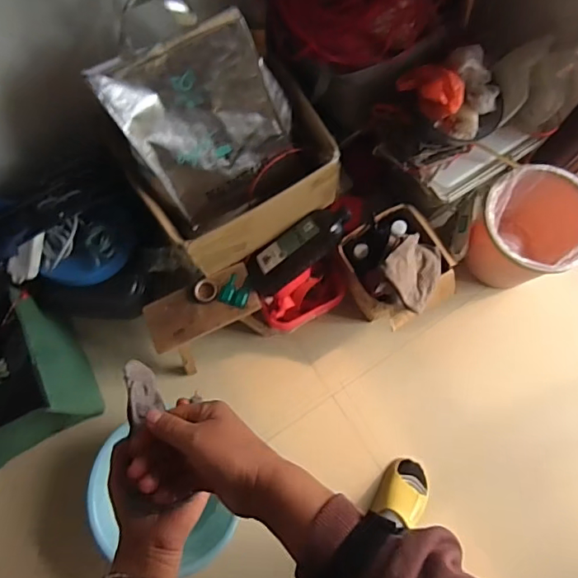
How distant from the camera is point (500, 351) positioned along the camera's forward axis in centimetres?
126.7

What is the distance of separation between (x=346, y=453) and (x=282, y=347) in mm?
305

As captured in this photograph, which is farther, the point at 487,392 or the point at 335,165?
the point at 487,392

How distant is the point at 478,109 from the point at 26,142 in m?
0.92

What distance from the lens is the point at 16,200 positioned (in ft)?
3.18

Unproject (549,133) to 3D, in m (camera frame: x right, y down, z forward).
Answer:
(0.598, -0.358, 1.095)

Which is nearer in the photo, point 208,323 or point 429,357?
point 208,323

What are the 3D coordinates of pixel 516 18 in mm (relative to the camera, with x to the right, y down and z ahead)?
(478, -567, 975)

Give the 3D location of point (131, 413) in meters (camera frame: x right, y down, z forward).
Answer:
(-0.143, 0.111, 0.456)

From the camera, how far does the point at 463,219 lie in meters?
1.16

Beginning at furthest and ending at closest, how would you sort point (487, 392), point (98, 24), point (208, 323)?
point (487, 392)
point (208, 323)
point (98, 24)

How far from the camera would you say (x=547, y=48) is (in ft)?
3.18

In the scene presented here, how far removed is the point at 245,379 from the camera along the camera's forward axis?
51.34 inches

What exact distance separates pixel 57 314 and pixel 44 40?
0.72 metres

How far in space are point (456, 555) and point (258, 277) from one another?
2.619 feet

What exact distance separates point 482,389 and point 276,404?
0.52 meters

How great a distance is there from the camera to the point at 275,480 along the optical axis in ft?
1.28

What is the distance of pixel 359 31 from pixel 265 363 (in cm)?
82.6

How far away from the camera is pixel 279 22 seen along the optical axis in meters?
0.97

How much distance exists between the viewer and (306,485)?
38.9 cm

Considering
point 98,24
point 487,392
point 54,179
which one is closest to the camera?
point 98,24

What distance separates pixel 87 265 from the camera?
1.07 metres

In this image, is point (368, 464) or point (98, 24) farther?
point (368, 464)
